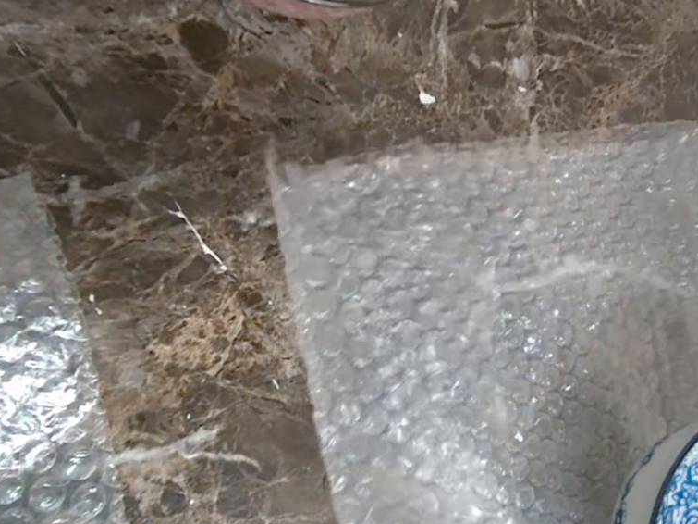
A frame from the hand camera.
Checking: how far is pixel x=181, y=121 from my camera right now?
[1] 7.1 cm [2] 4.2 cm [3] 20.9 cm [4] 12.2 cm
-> 3
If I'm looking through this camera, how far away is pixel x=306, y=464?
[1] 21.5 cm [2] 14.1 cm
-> 1
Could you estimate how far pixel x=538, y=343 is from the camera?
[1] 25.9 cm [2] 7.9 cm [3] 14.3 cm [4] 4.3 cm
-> 1
